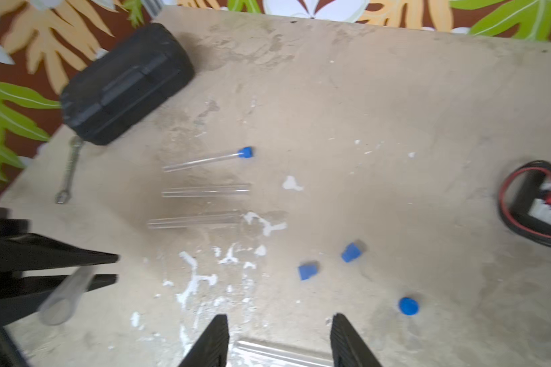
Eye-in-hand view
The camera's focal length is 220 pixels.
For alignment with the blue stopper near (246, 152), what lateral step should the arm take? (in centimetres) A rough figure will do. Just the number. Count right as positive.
-5

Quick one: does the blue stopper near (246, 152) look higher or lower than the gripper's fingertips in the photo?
higher

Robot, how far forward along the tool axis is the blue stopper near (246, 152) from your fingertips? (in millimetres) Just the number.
279

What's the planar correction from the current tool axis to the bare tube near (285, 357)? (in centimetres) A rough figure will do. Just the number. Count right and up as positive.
(1, -17)

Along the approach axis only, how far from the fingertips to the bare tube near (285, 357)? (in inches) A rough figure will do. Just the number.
3

